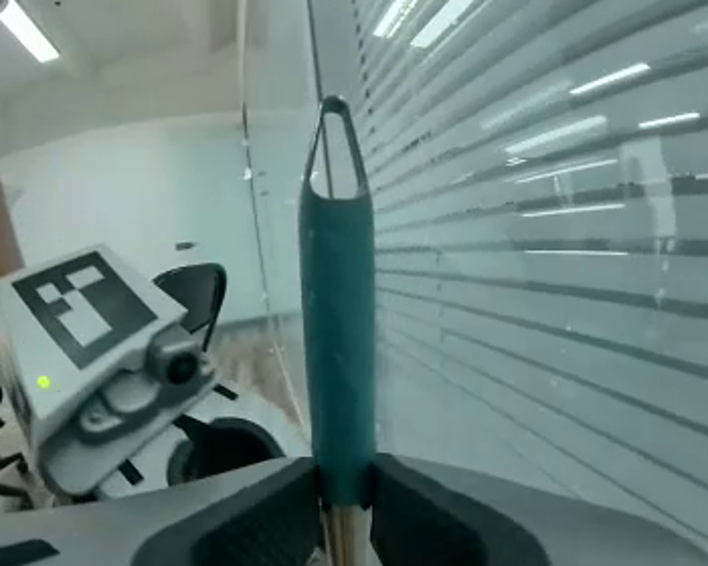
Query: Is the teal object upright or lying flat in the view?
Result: Upright in the view
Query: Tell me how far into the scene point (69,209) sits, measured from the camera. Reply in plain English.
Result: Seen from the camera, point (69,209) lies at a depth of 2632 mm.
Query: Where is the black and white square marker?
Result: The marker is on top of the pale box-shaped device at the left.
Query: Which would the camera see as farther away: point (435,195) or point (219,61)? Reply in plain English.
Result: Between point (219,61) and point (435,195), the one that lies farther from the camera is point (219,61).
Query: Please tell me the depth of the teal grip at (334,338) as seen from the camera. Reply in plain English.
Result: The teal grip at (334,338) appears at a camera distance of 94 mm.
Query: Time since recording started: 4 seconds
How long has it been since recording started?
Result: It has been 4 seconds since recording started.
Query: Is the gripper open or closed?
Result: The gripper is closed around the teal object.
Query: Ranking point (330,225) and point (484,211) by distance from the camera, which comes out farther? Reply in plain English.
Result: When point (330,225) and point (484,211) are compared by camera distance, the farther is point (484,211).
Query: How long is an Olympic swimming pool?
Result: An Olympic swimming pool is 50 metres long.
